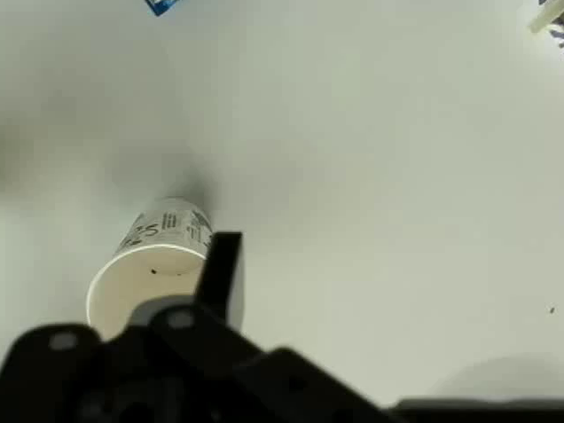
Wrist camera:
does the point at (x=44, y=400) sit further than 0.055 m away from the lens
yes
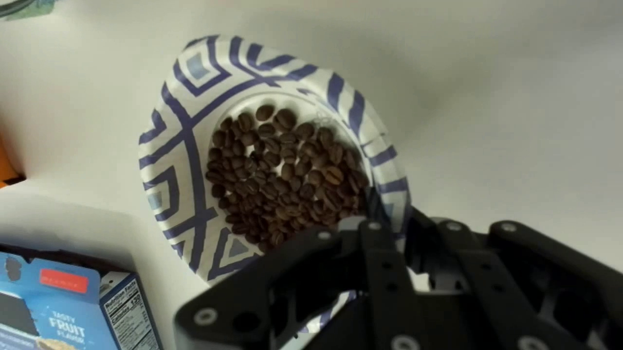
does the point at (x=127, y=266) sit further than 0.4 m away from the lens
no
